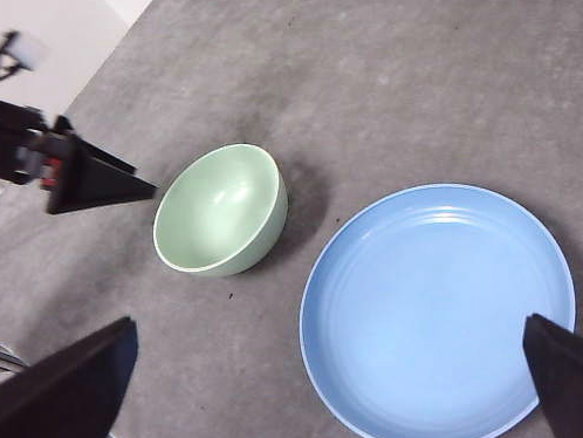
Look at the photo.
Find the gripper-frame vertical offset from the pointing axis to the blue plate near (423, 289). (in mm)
136 mm down
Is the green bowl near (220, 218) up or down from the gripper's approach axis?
down
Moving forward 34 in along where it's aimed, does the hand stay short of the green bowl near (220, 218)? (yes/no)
no
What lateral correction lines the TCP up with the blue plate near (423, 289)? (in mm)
72 mm right
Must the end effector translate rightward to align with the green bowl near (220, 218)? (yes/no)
no
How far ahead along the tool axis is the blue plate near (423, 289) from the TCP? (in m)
about 0.253 m
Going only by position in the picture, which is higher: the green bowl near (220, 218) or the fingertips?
the green bowl near (220, 218)
